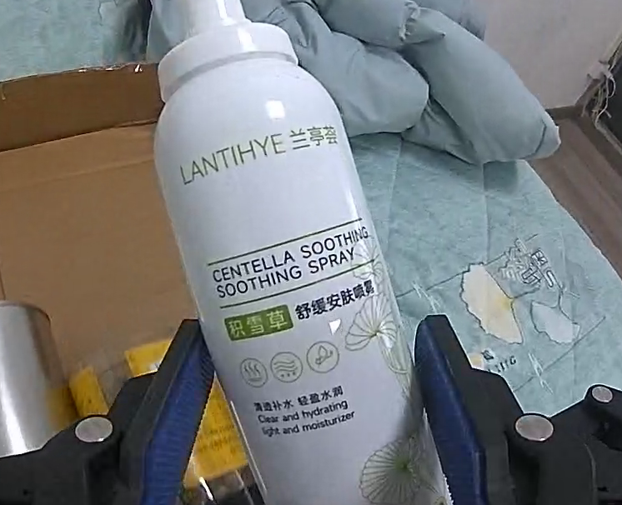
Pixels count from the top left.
Pixel [99, 292] vs pixel [195, 378]: how much deeper into the scene is the first? Reply in plain English.
Answer:
Relative to the camera, pixel [99, 292] is deeper than pixel [195, 378] by 255 millimetres.
Camera-wise, pixel [415, 216] or pixel [29, 203], which is closer? Reply in plain English.
Answer:
Of pixel [415, 216] and pixel [29, 203], nearest the camera position is pixel [29, 203].
Which one's nearer, pixel [603, 81] or pixel [445, 10]? Reply in plain English.
Answer:
Comparing pixel [603, 81] and pixel [445, 10], the smaller distance from the camera belongs to pixel [445, 10].
I'd like the distance from the camera to pixel [441, 269]. Reply in plain English.
Answer:
Relative to the camera, pixel [441, 269] sits at a depth of 475 millimetres.
distance from pixel [445, 10] to pixel [195, 378]? Reply in plain English.
Answer:
The 3D distance between pixel [445, 10] and pixel [195, 378] comes to 523 millimetres.
What distance separates pixel [29, 203] from pixel [441, 269]? Reply in plain English.
Answer:
Pixel [29, 203] and pixel [441, 269] are 372 millimetres apart.
